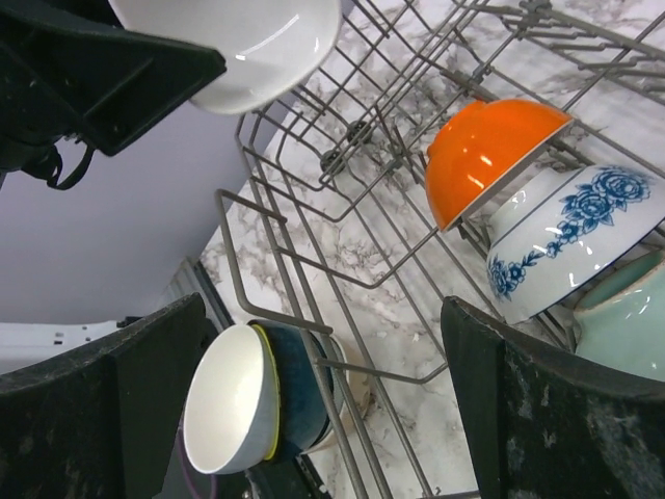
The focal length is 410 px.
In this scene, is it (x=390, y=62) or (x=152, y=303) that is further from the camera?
(x=152, y=303)

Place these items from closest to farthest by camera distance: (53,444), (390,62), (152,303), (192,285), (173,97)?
(53,444)
(173,97)
(390,62)
(192,285)
(152,303)

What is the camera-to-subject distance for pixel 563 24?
1.214ft

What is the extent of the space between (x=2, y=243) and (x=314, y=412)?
0.622 m

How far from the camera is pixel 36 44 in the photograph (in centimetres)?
19.5

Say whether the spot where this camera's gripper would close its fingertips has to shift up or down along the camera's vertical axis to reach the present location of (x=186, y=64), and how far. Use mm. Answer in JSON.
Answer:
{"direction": "up", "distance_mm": 113}

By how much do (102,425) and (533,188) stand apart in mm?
229

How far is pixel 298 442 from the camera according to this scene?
0.323 m

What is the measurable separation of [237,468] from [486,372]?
0.269 m

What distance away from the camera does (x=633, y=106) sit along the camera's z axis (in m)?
0.331

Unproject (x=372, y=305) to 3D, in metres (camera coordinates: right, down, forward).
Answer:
(0.040, 0.057, 0.447)

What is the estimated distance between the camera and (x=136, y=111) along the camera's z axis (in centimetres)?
22.0

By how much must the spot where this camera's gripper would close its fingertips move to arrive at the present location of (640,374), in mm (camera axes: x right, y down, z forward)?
(133, 31, 18)

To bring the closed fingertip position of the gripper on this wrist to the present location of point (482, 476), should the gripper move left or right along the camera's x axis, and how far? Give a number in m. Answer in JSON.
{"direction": "right", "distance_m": 0.045}

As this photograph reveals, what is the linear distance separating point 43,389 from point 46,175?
310 millimetres

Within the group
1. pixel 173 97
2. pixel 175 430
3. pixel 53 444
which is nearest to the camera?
pixel 53 444

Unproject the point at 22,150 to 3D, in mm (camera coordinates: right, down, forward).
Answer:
(-207, -68, 266)

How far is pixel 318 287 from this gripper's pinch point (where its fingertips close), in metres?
0.371

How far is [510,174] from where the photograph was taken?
249mm

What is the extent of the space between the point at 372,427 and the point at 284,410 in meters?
0.124

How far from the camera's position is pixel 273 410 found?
30.3 centimetres

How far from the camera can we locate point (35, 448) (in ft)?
0.222

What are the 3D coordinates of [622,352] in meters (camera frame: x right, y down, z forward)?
(0.125, 0.044, 0.175)

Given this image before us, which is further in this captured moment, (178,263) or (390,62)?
(178,263)

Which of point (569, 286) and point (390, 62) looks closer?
point (569, 286)

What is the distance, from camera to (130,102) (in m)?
0.216

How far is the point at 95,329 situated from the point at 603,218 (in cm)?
52.4
